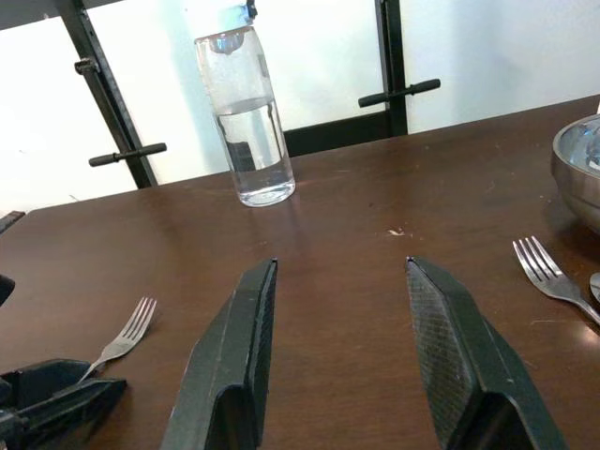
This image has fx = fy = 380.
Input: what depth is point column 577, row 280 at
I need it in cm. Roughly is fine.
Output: 25
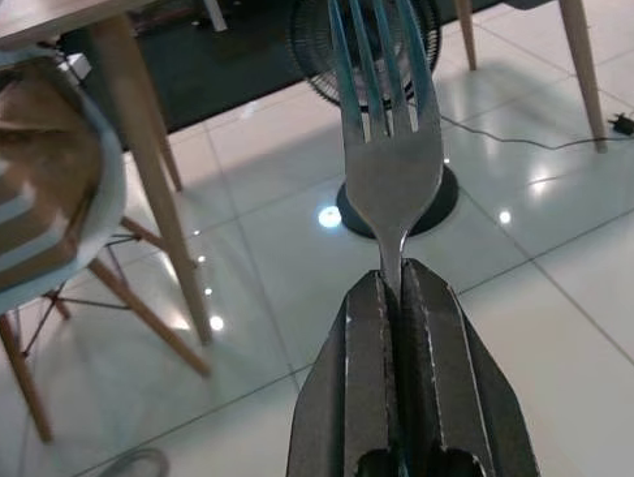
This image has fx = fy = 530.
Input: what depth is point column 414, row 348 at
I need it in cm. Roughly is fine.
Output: 8
